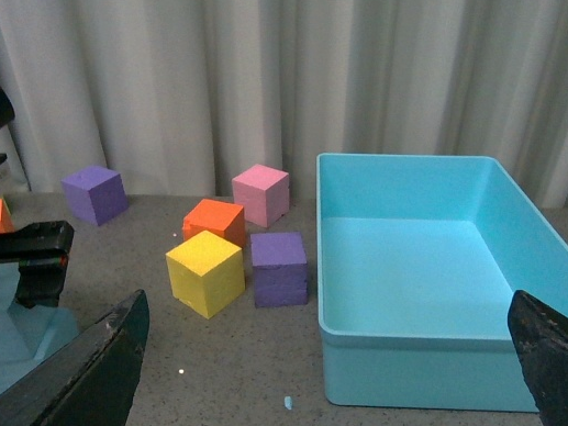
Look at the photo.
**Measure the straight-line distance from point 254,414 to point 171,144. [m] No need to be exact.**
About 0.42 m.

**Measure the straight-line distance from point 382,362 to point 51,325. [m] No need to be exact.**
About 0.29 m.

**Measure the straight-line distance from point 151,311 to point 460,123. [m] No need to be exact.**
About 0.54 m.

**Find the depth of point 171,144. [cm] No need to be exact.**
66 cm or so.

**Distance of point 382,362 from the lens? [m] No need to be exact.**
The depth is 0.34 m.

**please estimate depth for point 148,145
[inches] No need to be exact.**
It's roughly 27 in from the lens.

